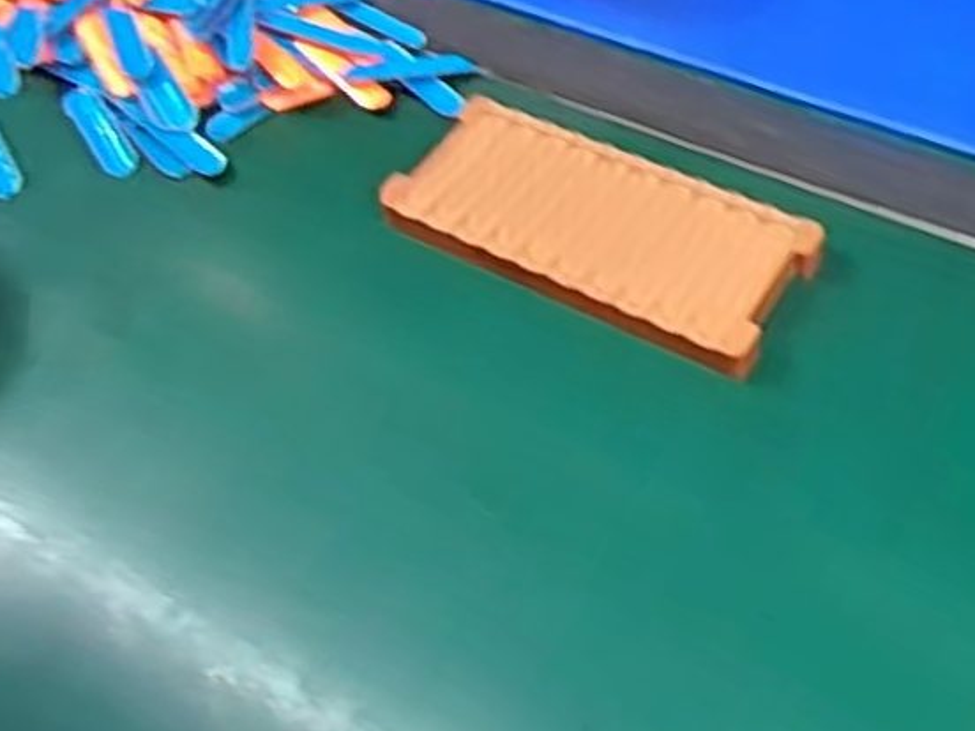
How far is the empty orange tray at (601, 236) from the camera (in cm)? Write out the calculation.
Endpoints: (379, 187), (763, 340)
True size ~ 17.1 cm
Size in pixels = sqrt((763 - 379)**2 + (340 - 187)**2) = 413 px
Focal length ~ 1230 px
Depth = focal length * true size / size in pixels = 1230 * 17.1 / 413 = 50.9 cm
